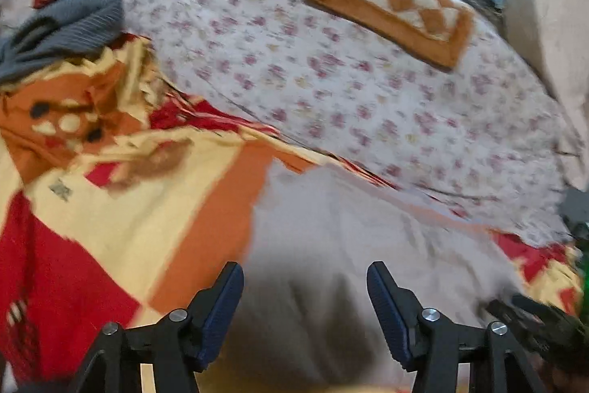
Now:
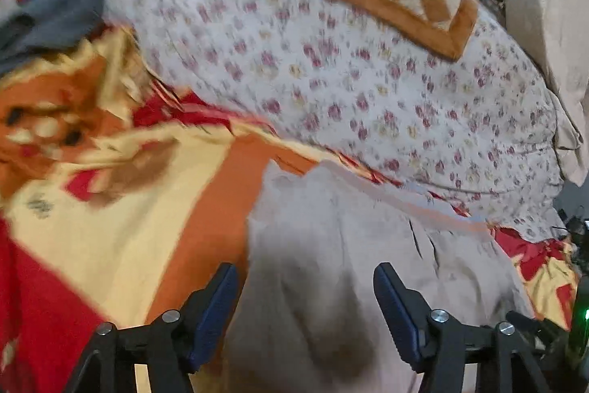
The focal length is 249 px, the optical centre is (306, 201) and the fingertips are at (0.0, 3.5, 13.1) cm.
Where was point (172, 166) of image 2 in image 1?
[186, 163]
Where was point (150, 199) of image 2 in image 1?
[164, 189]
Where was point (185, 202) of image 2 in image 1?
[196, 194]
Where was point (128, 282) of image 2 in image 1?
[141, 259]
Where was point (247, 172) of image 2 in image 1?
[255, 172]
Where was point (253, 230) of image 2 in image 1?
[259, 224]
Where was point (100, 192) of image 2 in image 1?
[119, 181]
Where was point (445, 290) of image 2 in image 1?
[442, 284]
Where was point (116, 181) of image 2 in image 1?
[134, 173]
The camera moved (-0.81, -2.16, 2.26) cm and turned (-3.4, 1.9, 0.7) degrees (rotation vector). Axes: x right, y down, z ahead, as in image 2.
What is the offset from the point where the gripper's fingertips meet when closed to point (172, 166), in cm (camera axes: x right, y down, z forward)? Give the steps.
In image 1: (186, 163)
Lens distortion: large, but it mostly cancels out here
With the camera's turn undone = (186, 163) rotated by (3.4, -1.9, -0.7) degrees = (174, 149)
Parallax in y = 149 - 166 = -17 px
Pixels from centre = 149 - 201 = -52 px
Depth = (focal length * move down - pixels from centre * move ahead) / parallax = (249 * (-2.16) - (-52) * 2.26) / (-17) = (-537.84 - (-117.52)) / (-17) = -420.32 / (-17) = 24.7 cm
Right of the camera: about -14.9 cm
Down from the camera: about -3.9 cm
Offset = (right, down, depth) - fingertips = (-14.9, -3.9, 24.7) - (0.0, 3.5, 13.1) = (-14.9, -7.4, 11.6) cm
Is that point where the fingertips would close? no
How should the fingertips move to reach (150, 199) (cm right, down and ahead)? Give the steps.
In image 1: (164, 189)
Lens distortion: large, but it mostly cancels out here
With the camera's turn undone = (164, 189) rotated by (3.4, -1.9, -0.7) degrees = (152, 176)
Parallax in y = 176 - 199 = -23 px
Pixels from centre = 176 - 201 = -25 px
Depth = (focal length * move down - pixels from centre * move ahead) / parallax = (249 * (-2.16) - (-25) * 2.26) / (-23) = (-537.84 - (-56.5)) / (-23) = -481.34 / (-23) = 20.9 cm
Right of the camera: about -15.3 cm
Down from the camera: about -0.2 cm
Offset = (right, down, depth) - fingertips = (-15.3, -0.2, 20.9) - (0.0, 3.5, 13.1) = (-15.3, -3.7, 7.8) cm
Is that point where the fingertips would close? no
